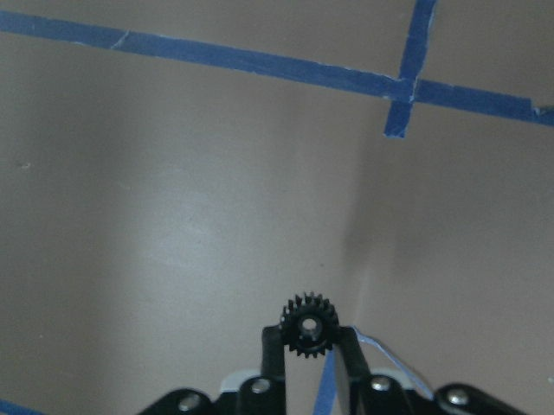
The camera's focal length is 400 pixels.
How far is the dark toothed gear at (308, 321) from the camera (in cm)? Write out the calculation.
Real span ≈ 2.4 cm
Endpoints: (303, 296), (316, 356)
Span in the image = √((316 - 303)² + (356 - 296)²) = 61 px
Depth = focal length · real span / span in the image = 400 · 2.4 / 61 = 15.7 cm
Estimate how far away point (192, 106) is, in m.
0.200
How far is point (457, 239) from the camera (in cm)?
19.5
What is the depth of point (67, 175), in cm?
21.9
